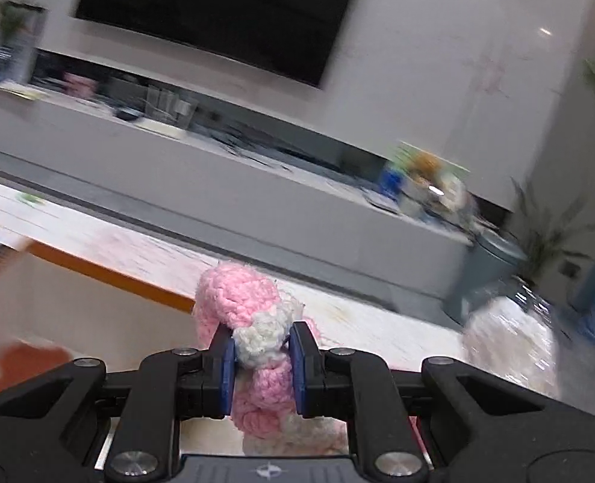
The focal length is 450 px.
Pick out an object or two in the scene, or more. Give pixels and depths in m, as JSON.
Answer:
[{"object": "knit", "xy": [242, 305], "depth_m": 0.140}]

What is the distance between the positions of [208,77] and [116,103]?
18.62 inches

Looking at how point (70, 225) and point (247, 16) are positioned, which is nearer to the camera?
point (70, 225)

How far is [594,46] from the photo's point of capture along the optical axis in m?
1.870

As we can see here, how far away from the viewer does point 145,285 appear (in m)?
0.397

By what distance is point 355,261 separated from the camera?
2006 millimetres

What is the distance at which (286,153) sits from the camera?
81.80 inches

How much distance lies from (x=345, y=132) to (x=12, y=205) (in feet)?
5.327

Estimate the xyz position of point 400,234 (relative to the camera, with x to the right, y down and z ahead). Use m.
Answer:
(0.460, -0.028, 1.962)

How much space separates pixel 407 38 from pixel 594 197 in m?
1.404

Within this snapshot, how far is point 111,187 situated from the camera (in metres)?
1.863

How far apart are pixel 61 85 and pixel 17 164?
1.572ft

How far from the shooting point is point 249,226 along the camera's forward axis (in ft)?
6.379

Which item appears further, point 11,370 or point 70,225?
point 70,225

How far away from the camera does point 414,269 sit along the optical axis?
2.020 metres

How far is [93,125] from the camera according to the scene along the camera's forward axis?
176.3cm

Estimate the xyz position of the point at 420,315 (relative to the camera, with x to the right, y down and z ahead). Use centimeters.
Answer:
(52.3, 31.4, 183.6)

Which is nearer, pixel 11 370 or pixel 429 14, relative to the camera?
pixel 11 370
